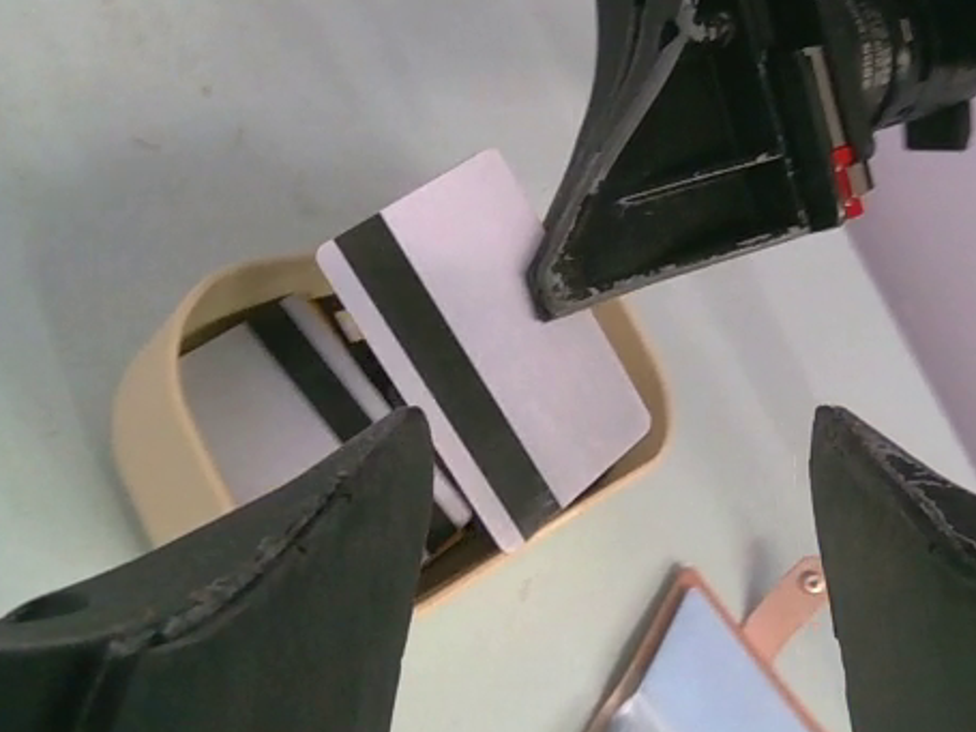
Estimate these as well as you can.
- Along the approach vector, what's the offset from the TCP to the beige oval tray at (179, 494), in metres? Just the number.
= 0.023
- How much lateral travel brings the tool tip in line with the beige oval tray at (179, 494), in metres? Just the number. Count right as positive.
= -0.103
